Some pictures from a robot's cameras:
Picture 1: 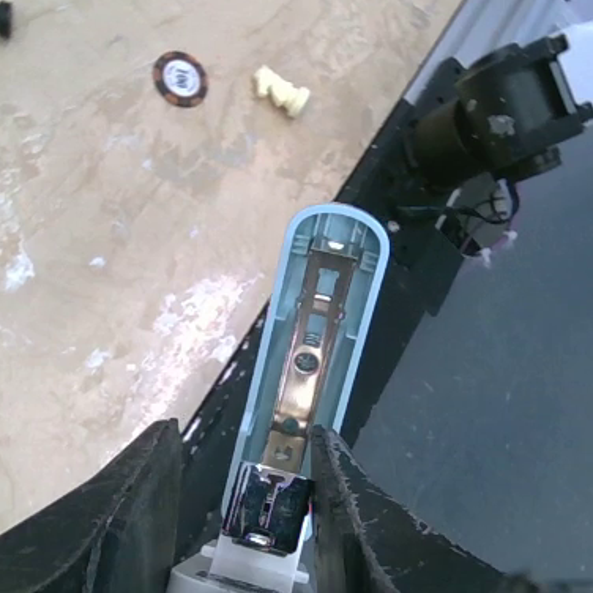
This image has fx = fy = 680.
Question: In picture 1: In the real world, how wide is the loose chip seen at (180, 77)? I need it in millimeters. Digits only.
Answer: 38

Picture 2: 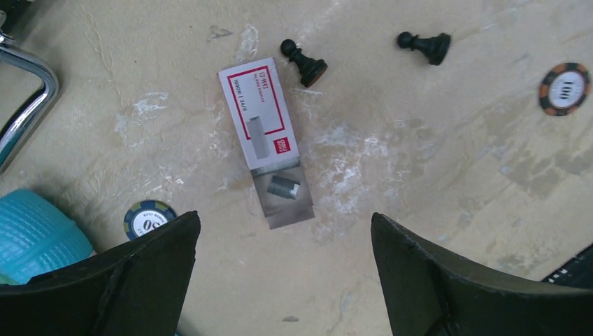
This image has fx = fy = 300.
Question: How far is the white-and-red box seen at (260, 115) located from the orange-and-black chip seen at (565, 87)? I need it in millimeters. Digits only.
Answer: 233

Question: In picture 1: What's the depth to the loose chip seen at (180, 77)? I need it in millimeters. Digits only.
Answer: 469

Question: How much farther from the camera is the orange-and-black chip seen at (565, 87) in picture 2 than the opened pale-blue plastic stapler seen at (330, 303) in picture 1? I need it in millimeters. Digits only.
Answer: 40

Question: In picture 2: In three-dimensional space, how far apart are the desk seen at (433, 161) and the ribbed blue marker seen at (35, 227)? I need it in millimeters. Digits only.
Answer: 279

